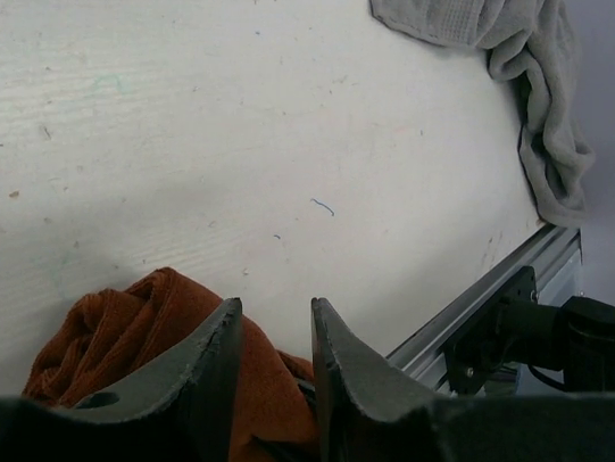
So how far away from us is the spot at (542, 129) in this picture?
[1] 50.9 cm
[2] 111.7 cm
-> 1
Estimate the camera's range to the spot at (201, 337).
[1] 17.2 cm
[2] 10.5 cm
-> 2
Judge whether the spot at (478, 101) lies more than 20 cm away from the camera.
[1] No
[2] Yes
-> 2
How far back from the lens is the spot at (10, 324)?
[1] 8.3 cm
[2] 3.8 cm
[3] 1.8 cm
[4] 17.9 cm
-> 4
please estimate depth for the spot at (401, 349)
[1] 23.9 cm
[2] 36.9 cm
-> 2
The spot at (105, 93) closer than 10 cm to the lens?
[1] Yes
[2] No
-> 2
